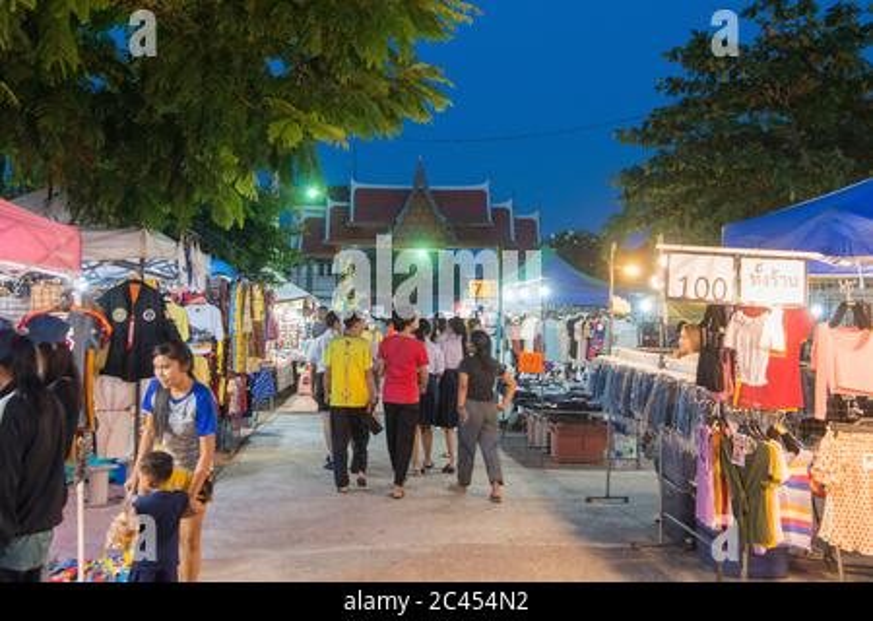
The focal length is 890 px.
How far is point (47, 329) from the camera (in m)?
5.426
